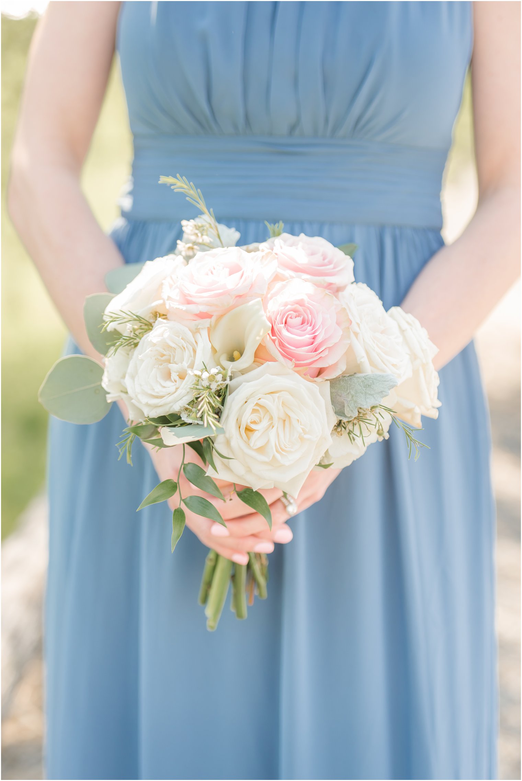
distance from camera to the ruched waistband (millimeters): 845
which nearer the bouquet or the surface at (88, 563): bouquet
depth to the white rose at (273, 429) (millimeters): 599
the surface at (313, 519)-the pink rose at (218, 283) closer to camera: pink rose at (218, 283)
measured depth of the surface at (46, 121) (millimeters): 863
